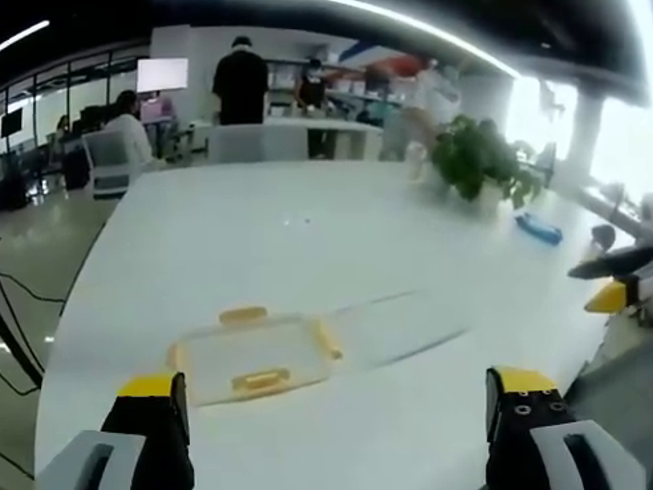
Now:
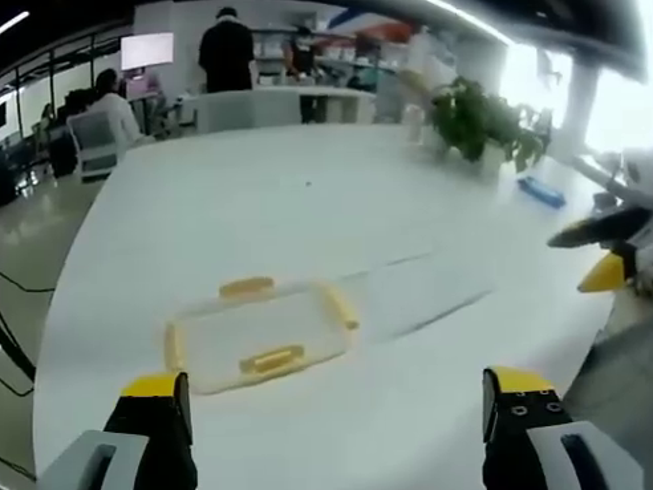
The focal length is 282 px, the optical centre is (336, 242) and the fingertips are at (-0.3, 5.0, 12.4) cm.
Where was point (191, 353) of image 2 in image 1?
[190, 369]
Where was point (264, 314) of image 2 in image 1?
[258, 340]
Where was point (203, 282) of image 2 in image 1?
[203, 307]
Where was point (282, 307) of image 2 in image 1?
[273, 335]
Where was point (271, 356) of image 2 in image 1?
[260, 376]
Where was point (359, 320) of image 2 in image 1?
[342, 351]
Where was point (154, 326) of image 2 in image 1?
[158, 345]
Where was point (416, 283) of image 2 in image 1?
[400, 319]
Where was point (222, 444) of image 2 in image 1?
[214, 455]
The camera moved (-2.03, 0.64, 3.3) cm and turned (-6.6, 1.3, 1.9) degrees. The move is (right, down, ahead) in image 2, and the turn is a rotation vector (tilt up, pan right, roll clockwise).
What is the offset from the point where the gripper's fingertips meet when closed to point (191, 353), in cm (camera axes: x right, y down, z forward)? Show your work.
In image 1: (190, 369)
Lens distortion: too large to triangulate
Estimated depth ≈ 24.2 cm
Right of the camera ≈ -14.7 cm
Down from the camera ≈ 11.3 cm
From the fingertips = (right, down, depth) - fingertips = (-14.7, 11.3, 24.2) - (-0.3, 5.0, 12.4) = (-14.4, 6.3, 11.8) cm
If I closed now, would that point be between the fingertips? no
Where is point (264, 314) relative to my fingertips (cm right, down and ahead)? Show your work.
In image 1: (258, 340)
Lens distortion: small
With the camera's turn undone = (258, 340) rotated by (6.6, -1.3, -1.9) degrees = (256, 308)
Parallax in x = 256 - 264 = -8 px, too small to triangulate
Estimated depth ≈ 29.9 cm
Right of the camera ≈ -8.0 cm
Down from the camera ≈ 8.0 cm
From the fingertips = (right, down, depth) - fingertips = (-8.0, 8.0, 29.9) - (-0.3, 5.0, 12.4) = (-7.7, 3.0, 17.5) cm
If I closed now, would that point be between the fingertips? no
